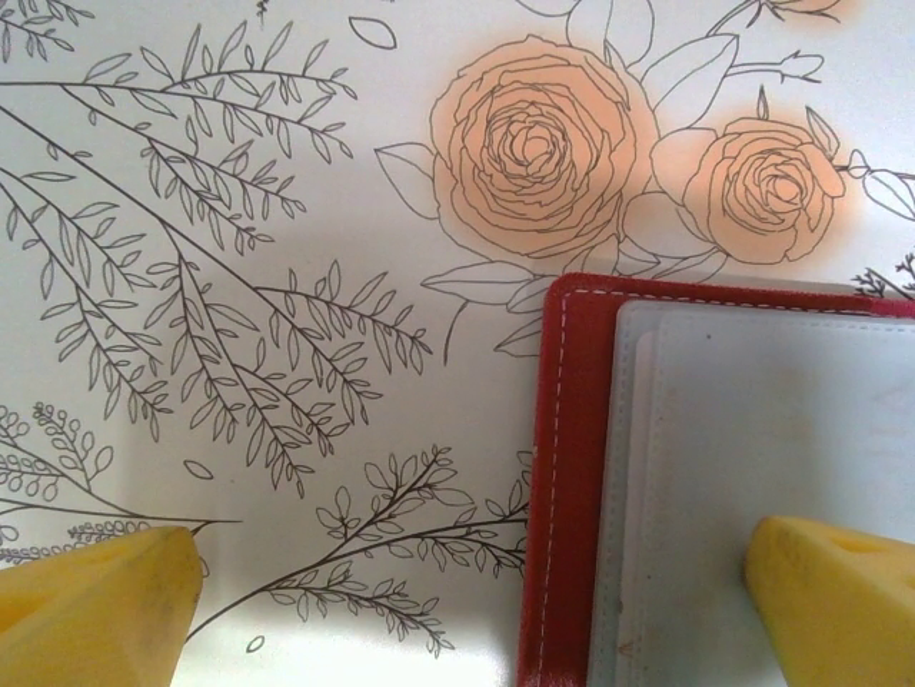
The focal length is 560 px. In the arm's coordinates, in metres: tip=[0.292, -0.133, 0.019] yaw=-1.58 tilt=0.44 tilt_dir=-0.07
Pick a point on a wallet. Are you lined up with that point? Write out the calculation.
Wallet: pixel (704, 411)
Where the gripper would land: (471, 533)
Gap right in the image ≈ 0.039 m
Gap up in the image ≈ 0.022 m
Image right, in the arm's axes = (cos(yaw), sin(yaw)) = (cos(-1.58), sin(-1.58)) = (-0.009, -1.000)
Image up, in the arm's axes = (-sin(yaw), cos(yaw)) = (1.000, -0.009)
Move = gap right · image right + gap up · image up = 0.039 · (-0.009, -1.000) + 0.022 · (1.000, -0.009) = (0.022, -0.039) m
New position = tip + move = (0.292, -0.133) + (0.022, -0.039) = (0.314, -0.172) m
Distance to move = √(0.022² + (-0.039)²) = 0.045 m
Lined up (within 0.02 m)? 0.045 ≥ 0.02, so no
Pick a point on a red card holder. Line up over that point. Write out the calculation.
Red card holder: pixel (582, 304)
Where the gripper would land: (471, 533)
Gap right in the image ≈ 0.019 m
Gap up in the image ≈ 0.041 m
Image right, in the arm's axes = (cos(yaw), sin(yaw)) = (cos(-1.58), sin(-1.58)) = (-0.009, -1.000)
Image up, in the arm's axes = (-sin(yaw), cos(yaw)) = (1.000, -0.009)
Move = gap right · image right + gap up · image up = 0.019 · (-0.009, -1.000) + 0.041 · (1.000, -0.009) = (0.041, -0.019) m
New position = tip + move = (0.292, -0.133) + (0.041, -0.019) = (0.333, -0.152) m
Distance to move = √(0.041² + (-0.019)²) = 0.045 m
Lined up before moving (within 0.02 m)? 0.045 ≥ 0.02, so no
